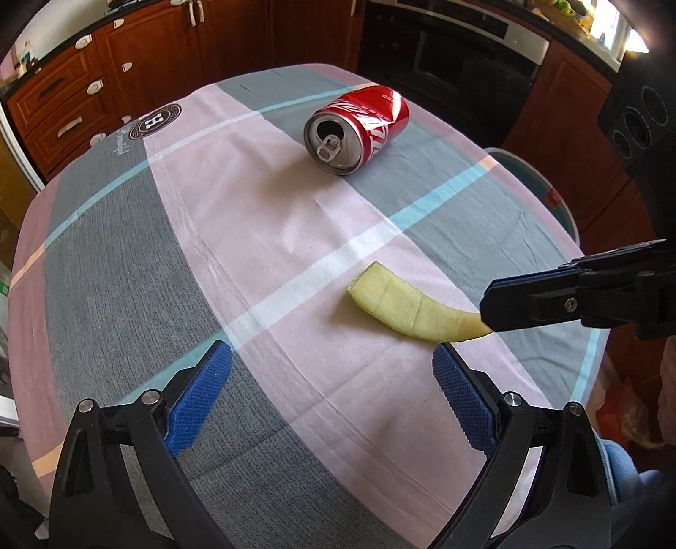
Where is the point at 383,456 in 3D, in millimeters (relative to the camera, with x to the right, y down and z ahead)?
(28, 94, 108)

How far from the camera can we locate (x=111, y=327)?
0.12m

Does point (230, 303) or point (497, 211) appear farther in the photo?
point (497, 211)

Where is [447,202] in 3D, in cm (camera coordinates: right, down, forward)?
(9.8, -6.1, 19.6)

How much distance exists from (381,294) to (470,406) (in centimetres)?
8.1

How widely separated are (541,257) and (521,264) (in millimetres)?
36

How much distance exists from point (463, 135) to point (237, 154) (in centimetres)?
26.5

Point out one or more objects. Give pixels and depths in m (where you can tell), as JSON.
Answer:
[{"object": "dark oven", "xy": [456, 55]}, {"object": "dented red soda can", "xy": [359, 127], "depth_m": 0.158}, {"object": "teal seat", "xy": [537, 182], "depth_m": 0.360}, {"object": "checked tablecloth", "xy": [211, 237], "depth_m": 0.163}, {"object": "black speaker", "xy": [642, 123]}]

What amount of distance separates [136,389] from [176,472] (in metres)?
0.11

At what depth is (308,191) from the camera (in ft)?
0.62

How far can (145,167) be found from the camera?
0.648ft

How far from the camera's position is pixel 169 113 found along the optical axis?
9.98 inches

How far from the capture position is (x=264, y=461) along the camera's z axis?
0.10m

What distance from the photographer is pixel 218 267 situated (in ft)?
0.50

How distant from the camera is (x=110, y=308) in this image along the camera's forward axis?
0.13 meters

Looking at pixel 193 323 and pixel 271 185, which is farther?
pixel 271 185

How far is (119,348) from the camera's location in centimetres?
12.0

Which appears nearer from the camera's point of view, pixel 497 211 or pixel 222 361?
pixel 222 361
